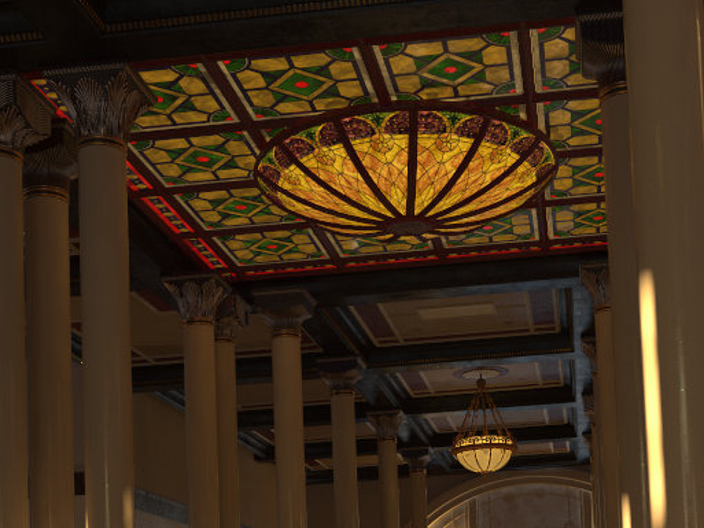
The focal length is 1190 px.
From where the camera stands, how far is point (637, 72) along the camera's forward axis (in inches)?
214

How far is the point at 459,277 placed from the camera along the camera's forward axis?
49.6 ft

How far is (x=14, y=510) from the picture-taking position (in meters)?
9.01

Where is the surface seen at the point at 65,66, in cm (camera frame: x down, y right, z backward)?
(-137, -211, -973)

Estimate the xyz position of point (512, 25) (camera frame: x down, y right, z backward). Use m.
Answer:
(-1.78, 1.22, -9.82)

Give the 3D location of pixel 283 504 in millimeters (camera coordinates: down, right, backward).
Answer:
(2829, -826, -14293)

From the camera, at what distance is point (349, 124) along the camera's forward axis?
1113 cm

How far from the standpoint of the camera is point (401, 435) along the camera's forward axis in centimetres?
2452

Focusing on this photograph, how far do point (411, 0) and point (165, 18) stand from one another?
175 cm

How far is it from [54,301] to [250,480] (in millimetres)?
16549

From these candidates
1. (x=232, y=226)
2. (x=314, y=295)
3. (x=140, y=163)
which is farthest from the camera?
(x=314, y=295)

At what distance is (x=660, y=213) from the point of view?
5.16m

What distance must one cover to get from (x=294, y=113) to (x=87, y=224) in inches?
97.4

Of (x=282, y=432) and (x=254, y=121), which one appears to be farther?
(x=282, y=432)

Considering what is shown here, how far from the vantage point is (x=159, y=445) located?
21.0 meters

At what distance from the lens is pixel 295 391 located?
14733 mm

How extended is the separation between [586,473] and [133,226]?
18795 millimetres

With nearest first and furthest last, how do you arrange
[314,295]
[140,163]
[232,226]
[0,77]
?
[0,77]
[140,163]
[232,226]
[314,295]

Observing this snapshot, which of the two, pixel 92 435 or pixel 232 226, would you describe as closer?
pixel 92 435

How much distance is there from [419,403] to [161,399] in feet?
15.4

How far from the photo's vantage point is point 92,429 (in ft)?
29.6

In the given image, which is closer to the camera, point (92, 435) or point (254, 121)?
point (92, 435)

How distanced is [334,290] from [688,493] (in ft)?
35.3
